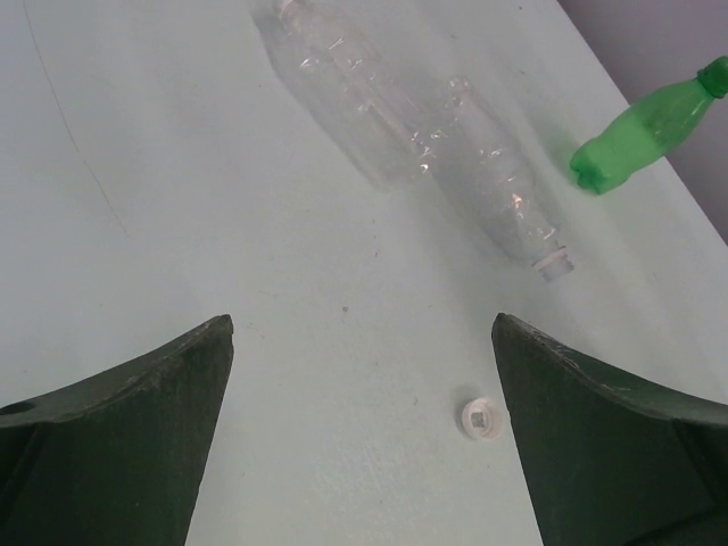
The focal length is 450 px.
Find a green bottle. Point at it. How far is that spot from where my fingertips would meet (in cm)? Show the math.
Where the fingertips would meet: pixel (362, 329), depth ≈ 14.9 cm
Green bottle: pixel (661, 120), depth ≈ 41.6 cm
Ahead = object depth - fingertip depth = 41.6 - 14.9 = 26.7 cm
Right of the fingertips ≈ 28.0 cm
Down from the fingertips ≈ -16.6 cm
Distance = sqrt(ahead^2 + right^2 + down^2) = sqrt(26.7^2 + 28.0^2 + (-16.6)^2) = 42.1 cm
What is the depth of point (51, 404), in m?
0.079
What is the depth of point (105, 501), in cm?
7.9
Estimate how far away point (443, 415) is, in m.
0.327
